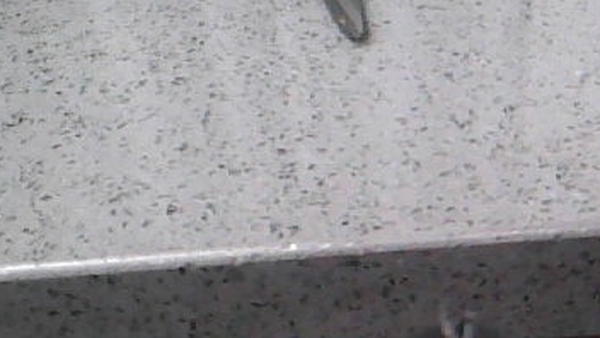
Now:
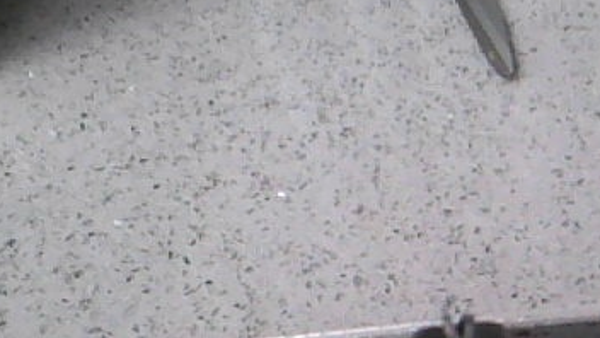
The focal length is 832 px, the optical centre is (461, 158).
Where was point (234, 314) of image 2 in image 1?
[20, 239]
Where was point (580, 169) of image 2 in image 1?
[425, 119]
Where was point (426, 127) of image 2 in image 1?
[268, 79]
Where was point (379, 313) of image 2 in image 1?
[191, 238]
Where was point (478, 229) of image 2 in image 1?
[312, 166]
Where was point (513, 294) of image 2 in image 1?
[344, 222]
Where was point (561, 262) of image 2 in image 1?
[398, 194]
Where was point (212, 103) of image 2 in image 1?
[31, 52]
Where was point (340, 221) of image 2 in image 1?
[159, 156]
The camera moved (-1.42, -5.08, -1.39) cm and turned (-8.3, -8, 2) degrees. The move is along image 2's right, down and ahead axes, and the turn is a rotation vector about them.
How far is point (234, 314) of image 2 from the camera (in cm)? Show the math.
Match in image 1: (20, 239)
Lens distortion: small
Without the rotation = (20, 239) rotated by (8.3, 8, -2) degrees = (162, 129)
Parallax in y = 129 - 314 = -185 px
Pixels from centre = 129 - 158 = -29 px
Depth = (focal length * move down - pixels from centre * move ahead) / parallax = (832 * (-5.08) - (-29) * (-1.39)) / (-185) = (-4226.56 - 40.31) / (-185) = -4266.87 / (-185) = 23.1 cm
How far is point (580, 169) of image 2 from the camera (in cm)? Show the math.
Match in image 1: (425, 119)
Lens distortion: small
Without the rotation = (425, 119) rotated by (8.3, 8, -2) degrees = (538, -5)
Parallax in y = -5 - 169 = -174 px
Pixels from centre = -5 - 158 = -163 px
Depth = (focal length * move down - pixels from centre * move ahead) / parallax = (832 * (-5.08) - (-163) * (-1.39)) / (-174) = (-4226.56 - 226.57) / (-174) = -4453.13 / (-174) = 25.6 cm
